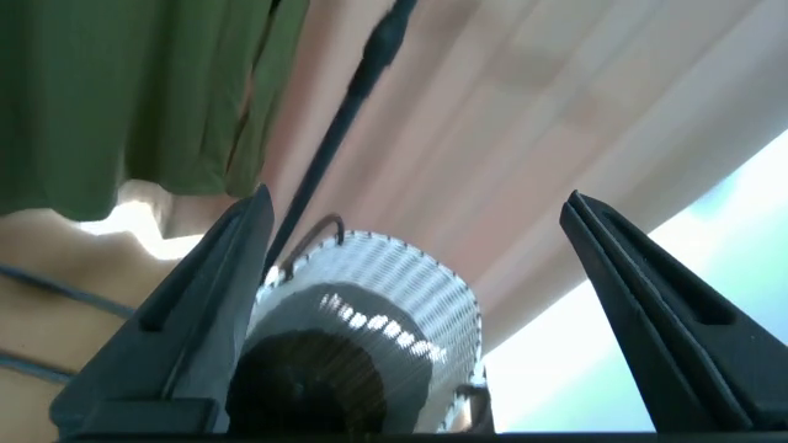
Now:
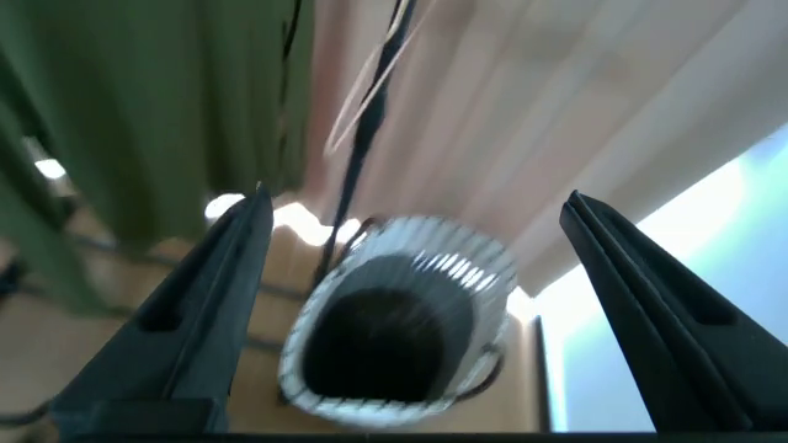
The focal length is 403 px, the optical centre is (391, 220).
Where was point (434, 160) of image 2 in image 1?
[395, 185]
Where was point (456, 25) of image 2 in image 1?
[451, 25]
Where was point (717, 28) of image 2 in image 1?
[677, 78]
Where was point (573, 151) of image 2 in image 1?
[536, 192]
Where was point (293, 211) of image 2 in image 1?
hidden
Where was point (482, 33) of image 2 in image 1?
[474, 40]
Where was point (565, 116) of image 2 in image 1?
[536, 150]
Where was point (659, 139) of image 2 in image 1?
[617, 186]
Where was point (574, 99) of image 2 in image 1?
[547, 131]
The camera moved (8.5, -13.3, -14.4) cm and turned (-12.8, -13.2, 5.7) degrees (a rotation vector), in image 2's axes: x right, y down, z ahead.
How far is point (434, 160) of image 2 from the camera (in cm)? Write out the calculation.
In image 1: (395, 185)
Lens distortion: small
With the camera's turn undone = (395, 185) rotated by (12.8, 13.2, -5.7) degrees = (484, 83)
Shift in y = 83 - 160 = -77 px
Pixels from centre = 83 - 220 = -137 px
Depth = (focal length * move down - pixels from centre * move ahead) / shift = (403 * (-13.3) - (-137) * (-14.4)) / (-77) = (-5359.9 - 1972.8) / (-77) = -7332.7 / (-77) = 95.2 cm
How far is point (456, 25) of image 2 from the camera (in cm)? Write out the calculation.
In image 1: (451, 25)
Lens distortion: small
With the camera's turn undone = (451, 25) rotated by (12.8, 13.2, -5.7) degrees = (540, -132)
Shift in y = -132 - 25 = -157 px
Pixels from centre = -132 - 220 = -352 px
Depth = (focal length * move down - pixels from centre * move ahead) / shift = (403 * (-13.3) - (-352) * (-14.4)) / (-157) = (-5359.9 - 5068.8) / (-157) = -10428.7 / (-157) = 66.4 cm
